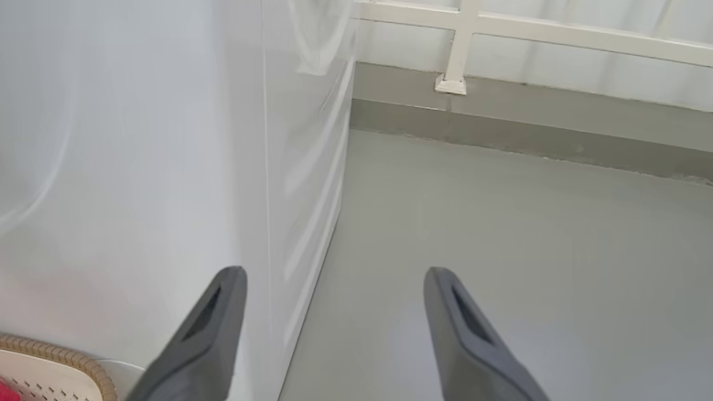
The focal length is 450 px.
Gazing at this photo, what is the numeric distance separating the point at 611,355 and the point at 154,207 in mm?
598

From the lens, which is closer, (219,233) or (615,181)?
(219,233)

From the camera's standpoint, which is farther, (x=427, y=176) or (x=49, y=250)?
(x=427, y=176)

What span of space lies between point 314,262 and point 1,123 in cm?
38.0

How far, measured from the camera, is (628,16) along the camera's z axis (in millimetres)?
1038

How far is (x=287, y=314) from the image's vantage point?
439mm

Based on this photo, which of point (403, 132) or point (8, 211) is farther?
point (403, 132)

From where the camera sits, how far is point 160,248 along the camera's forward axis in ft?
0.874

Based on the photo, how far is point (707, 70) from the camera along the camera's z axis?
111.4 centimetres

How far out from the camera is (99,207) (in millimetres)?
256

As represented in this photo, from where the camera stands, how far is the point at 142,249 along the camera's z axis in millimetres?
270

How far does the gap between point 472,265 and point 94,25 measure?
62.3 centimetres

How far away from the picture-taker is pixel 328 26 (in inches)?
16.23

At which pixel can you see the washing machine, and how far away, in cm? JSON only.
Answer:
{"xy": [174, 106], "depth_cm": 21.3}

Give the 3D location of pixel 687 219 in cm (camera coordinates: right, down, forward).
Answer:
(62.4, 3.7, 88.3)

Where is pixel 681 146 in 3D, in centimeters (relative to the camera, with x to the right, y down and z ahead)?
(66.9, -10.9, 97.8)

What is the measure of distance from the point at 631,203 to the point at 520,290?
392 millimetres

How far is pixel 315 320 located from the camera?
1.909 feet
